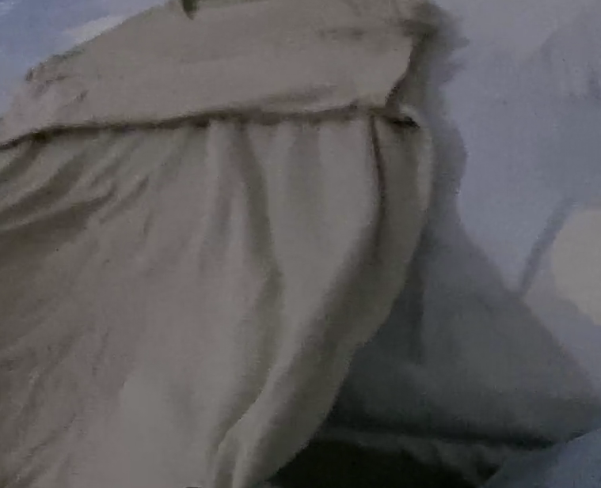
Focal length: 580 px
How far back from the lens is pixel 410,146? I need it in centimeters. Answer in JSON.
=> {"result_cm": 46.7}
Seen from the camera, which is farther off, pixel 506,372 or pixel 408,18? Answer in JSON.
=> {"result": "pixel 408,18"}
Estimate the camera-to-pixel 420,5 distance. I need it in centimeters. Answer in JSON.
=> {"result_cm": 60.8}
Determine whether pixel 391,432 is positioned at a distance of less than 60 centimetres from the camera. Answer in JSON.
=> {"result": true}
